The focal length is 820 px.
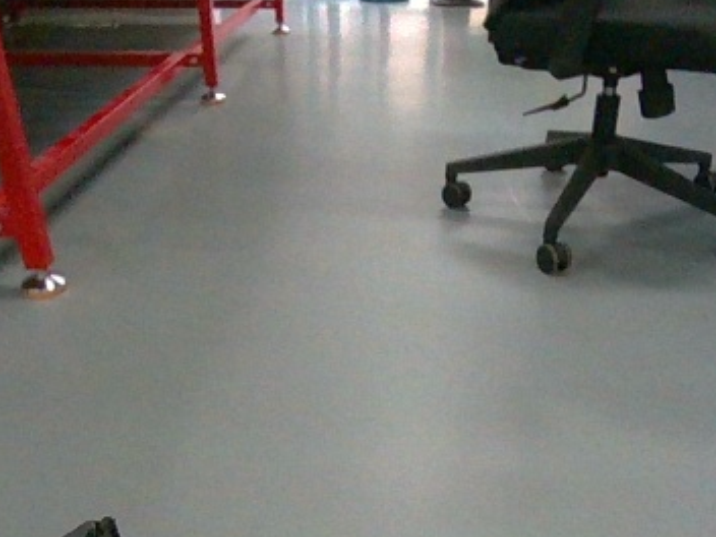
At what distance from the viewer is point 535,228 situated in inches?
68.45

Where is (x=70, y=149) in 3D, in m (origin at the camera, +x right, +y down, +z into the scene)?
(-0.612, -0.249, 1.777)

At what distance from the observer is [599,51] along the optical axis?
1.443 metres

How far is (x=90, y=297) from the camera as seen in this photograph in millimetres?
1451

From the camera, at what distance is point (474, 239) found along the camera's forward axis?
5.514 ft

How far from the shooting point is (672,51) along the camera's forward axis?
1.389 meters

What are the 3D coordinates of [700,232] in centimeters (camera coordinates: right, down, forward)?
(71.9, -7.3, 171.2)

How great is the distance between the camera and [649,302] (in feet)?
4.673

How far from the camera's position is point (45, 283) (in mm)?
1462

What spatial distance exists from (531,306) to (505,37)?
52.1 centimetres

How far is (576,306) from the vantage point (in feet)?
4.623

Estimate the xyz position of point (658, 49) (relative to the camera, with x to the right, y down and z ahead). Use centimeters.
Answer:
(50.2, -36.3, 139.8)

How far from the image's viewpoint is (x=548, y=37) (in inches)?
58.47
